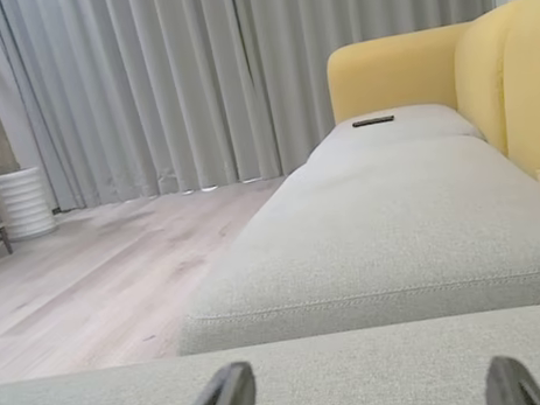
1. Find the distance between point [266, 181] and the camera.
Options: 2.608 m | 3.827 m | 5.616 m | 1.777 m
3.827 m
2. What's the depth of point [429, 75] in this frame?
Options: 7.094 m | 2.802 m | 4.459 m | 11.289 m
2.802 m
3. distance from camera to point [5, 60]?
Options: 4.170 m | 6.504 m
4.170 m
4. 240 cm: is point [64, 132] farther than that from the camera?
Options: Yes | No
Yes
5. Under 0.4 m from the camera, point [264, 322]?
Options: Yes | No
No
